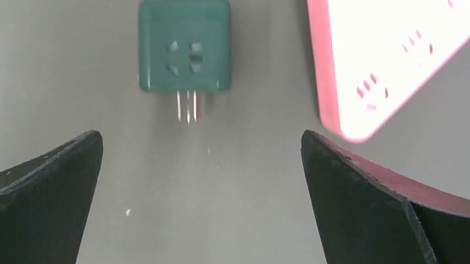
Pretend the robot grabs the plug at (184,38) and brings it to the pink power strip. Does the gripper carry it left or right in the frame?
right
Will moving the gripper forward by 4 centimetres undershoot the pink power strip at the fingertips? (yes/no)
yes
